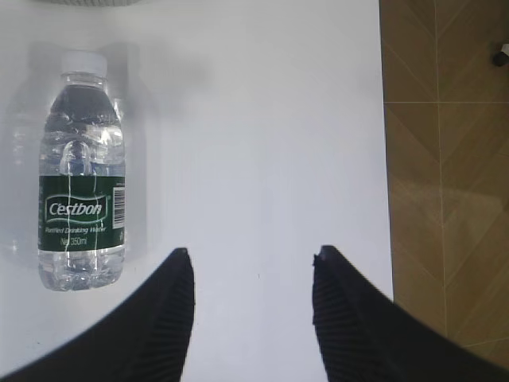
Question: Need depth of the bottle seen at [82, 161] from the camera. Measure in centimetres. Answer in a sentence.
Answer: The estimated depth of the bottle seen at [82, 161] from the camera is 28.3 centimeters.

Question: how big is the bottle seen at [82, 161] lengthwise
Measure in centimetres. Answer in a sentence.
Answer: From one end to the other, the bottle seen at [82, 161] is roughly 17.7 centimeters.

